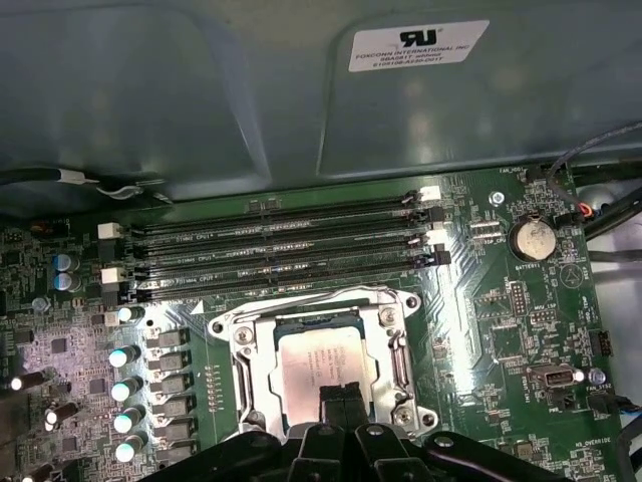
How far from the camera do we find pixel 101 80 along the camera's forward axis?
0.095 meters

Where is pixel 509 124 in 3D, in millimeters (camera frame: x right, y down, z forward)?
(73, -46, 151)

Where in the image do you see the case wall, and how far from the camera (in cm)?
(202, 90), 10.4 cm

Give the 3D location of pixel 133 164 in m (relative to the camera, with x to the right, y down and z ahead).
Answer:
(-0.071, -0.031, 0.153)

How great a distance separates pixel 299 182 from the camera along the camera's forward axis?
0.194 meters

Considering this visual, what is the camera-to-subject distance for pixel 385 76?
105 millimetres

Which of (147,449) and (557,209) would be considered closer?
(147,449)

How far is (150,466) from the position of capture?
182mm

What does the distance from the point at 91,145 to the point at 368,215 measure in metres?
0.121

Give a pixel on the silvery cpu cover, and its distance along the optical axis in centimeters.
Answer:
(390, 351), 18.6 centimeters

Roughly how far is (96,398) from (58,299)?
0.050 m

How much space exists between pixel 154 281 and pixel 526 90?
170 millimetres

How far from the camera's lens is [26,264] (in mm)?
189

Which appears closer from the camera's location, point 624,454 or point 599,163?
point 624,454

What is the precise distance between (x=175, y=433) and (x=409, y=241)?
14.0cm

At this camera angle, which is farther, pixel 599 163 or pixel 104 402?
pixel 599 163

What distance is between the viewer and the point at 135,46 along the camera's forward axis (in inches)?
3.31

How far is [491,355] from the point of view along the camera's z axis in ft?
0.639

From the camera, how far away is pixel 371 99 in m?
0.117
